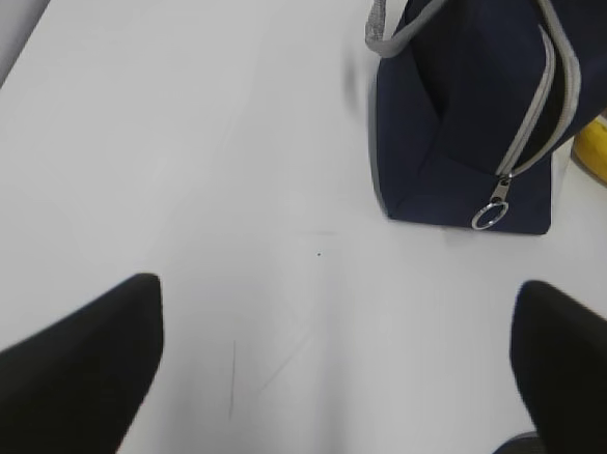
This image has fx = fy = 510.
**How far is the lunch bag at pixel (x=488, y=93) displaced vertically from the end effector's aim, in the end effector frame? Answer in a sentence.**
It's 1.7 cm up.

**Along the line the hand is pointing, how far ahead of the fingertips does the lunch bag at pixel (x=488, y=93) lie? Answer in a sentence.**
It's 20.8 cm.

**How far to the left or right of where the gripper is pointing is the lunch bag at pixel (x=488, y=93)? Reply in plain English.**
9.0 cm to the right to line up with the lunch bag at pixel (x=488, y=93).

